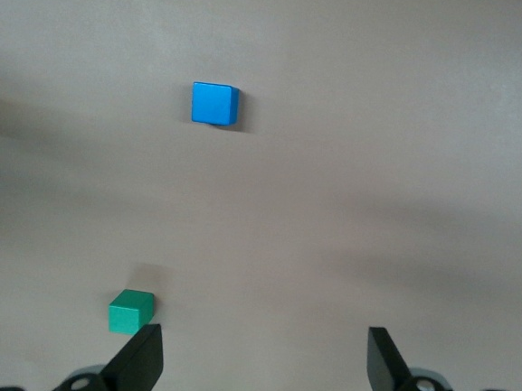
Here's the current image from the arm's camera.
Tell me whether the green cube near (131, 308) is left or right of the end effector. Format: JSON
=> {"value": "left"}
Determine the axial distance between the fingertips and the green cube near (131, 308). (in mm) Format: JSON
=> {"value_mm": 358}
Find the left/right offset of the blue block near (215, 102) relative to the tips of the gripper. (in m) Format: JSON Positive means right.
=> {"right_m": -0.082}
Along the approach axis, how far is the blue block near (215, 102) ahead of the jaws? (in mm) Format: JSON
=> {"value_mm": 296}
